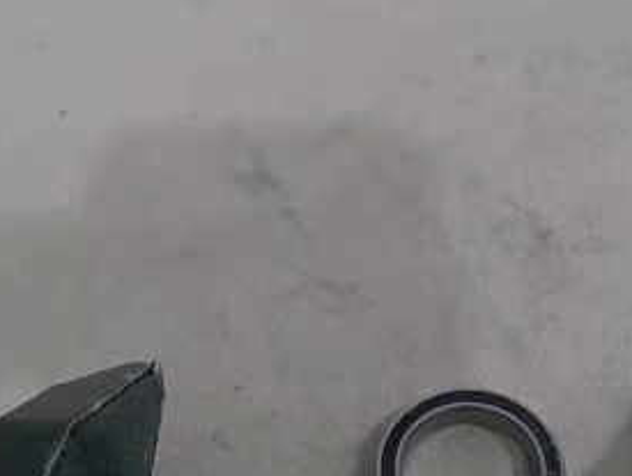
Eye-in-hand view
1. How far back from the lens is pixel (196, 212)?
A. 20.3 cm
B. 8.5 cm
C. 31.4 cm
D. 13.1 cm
D
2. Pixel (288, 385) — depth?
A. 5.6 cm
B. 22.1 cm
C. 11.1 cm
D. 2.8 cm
C
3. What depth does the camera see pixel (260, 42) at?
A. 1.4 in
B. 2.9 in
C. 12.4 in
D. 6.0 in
D
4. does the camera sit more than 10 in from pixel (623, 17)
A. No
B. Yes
A
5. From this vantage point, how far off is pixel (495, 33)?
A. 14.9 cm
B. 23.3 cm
A
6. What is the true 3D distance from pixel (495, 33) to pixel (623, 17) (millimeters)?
21 mm
